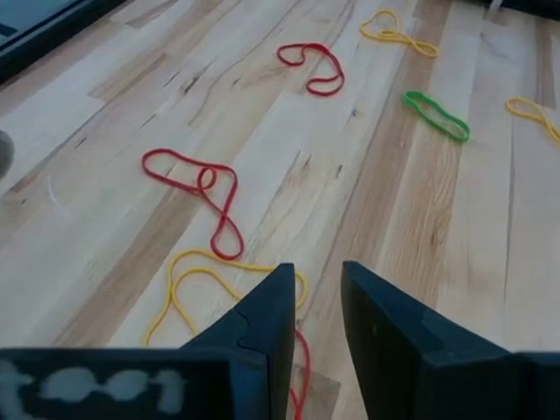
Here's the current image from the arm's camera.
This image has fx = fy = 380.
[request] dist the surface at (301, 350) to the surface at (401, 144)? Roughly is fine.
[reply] approx. 20 centimeters
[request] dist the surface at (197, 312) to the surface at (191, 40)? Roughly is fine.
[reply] approx. 30 centimeters
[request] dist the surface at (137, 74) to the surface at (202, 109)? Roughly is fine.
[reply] approx. 8 centimeters
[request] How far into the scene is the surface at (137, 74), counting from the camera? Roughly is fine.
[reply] approx. 36 centimeters
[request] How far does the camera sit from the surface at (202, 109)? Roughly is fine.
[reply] approx. 34 centimeters
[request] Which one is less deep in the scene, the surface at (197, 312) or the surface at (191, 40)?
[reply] the surface at (197, 312)
